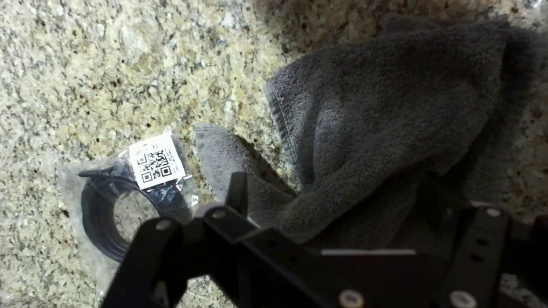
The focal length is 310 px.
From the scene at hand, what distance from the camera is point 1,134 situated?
0.415 metres

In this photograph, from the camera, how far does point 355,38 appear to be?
28.5cm

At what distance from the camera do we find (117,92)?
35.8 cm

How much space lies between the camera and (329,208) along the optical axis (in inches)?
9.73

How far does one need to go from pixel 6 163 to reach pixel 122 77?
0.744 ft

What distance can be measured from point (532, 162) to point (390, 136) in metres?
0.137

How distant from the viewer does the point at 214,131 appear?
0.325 metres

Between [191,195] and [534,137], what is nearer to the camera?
[534,137]

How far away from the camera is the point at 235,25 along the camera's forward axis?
30.8 cm

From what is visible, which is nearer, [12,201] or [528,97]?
[528,97]

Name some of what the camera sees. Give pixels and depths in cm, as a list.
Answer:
- grey towel (385, 106): 27.0 cm
- speckled counter (129, 77): 35.0 cm
- bagged black coil (96, 217): 37.9 cm

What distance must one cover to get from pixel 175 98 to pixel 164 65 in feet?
0.118

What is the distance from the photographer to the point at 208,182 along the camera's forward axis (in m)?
0.341

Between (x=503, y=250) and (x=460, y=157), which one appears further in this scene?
(x=460, y=157)

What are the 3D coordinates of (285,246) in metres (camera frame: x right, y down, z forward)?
(0.003, 0.027, 0.090)

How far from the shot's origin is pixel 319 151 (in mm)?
296

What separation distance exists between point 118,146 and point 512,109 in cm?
40.2

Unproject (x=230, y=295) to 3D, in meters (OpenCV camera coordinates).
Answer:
(-0.016, 0.049, 0.108)
